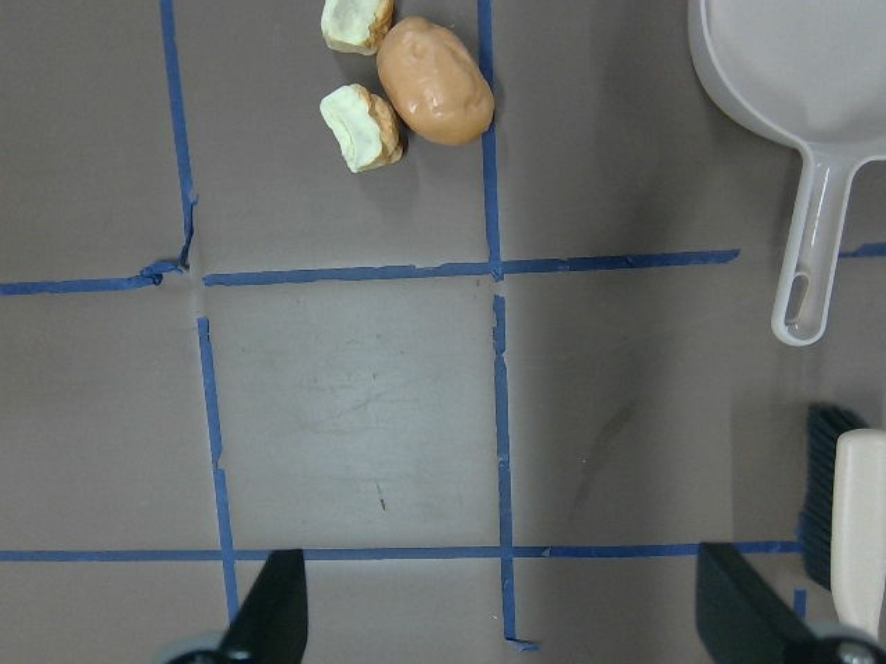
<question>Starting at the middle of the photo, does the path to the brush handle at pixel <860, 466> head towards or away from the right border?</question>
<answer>towards</answer>
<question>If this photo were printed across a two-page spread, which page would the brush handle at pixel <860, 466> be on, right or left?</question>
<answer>right</answer>
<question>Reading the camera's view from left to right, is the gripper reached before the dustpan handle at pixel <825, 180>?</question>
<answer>yes</answer>
